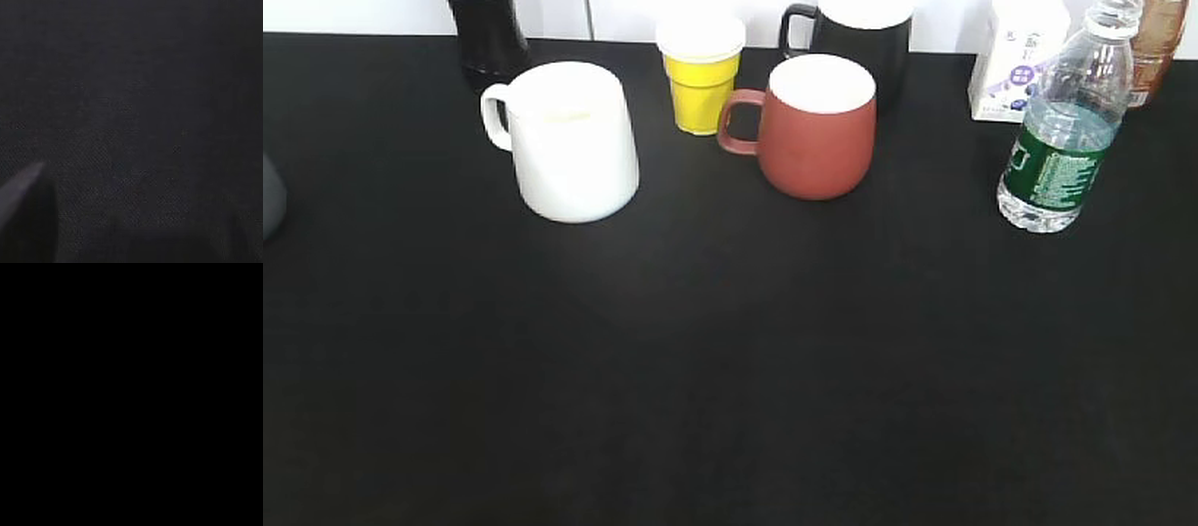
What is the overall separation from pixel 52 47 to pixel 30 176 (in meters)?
0.223

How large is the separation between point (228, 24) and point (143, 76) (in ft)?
0.225

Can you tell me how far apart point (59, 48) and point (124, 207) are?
11.7cm

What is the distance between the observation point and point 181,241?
251 mm

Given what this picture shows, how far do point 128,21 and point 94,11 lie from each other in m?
0.025

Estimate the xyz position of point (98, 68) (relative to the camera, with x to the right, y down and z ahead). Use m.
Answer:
(-0.020, -0.039, 0.312)

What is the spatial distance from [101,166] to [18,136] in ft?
0.170

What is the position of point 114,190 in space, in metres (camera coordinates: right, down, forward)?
(-0.009, 0.031, 0.269)

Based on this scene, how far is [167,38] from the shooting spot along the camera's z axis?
31.9cm

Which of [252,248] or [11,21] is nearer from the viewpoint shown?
[252,248]

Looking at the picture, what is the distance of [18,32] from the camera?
33.4cm

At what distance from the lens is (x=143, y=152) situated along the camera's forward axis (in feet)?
0.913

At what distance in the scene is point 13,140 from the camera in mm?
292

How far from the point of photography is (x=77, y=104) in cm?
30.0

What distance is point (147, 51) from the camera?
0.315 meters

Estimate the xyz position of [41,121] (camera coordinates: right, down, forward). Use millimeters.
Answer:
(-51, -6, 296)

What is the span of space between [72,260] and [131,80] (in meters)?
0.110

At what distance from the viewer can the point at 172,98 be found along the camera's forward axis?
295 mm

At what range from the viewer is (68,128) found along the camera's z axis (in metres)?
0.292
